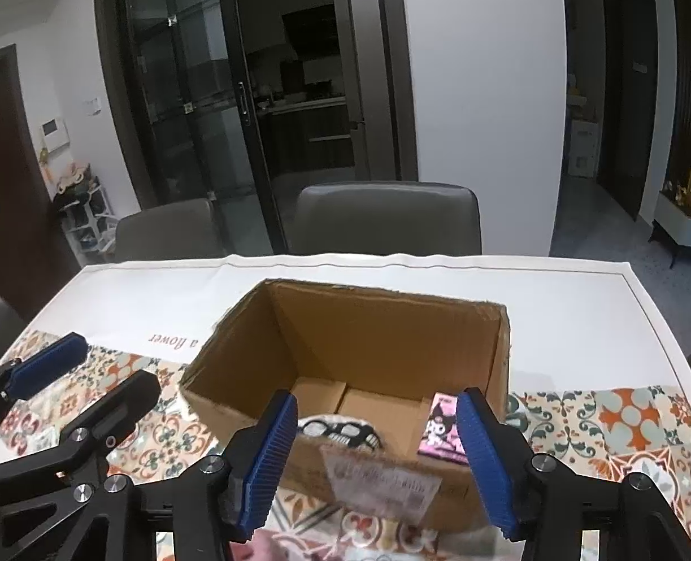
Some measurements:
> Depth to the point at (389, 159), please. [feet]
4.7
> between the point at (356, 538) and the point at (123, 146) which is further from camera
point at (123, 146)
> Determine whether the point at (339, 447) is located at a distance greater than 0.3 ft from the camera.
yes
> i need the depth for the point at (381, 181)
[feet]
2.2
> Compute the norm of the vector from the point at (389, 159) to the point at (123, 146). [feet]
4.8
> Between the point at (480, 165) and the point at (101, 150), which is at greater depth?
point at (101, 150)
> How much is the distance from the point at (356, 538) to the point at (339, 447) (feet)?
0.5
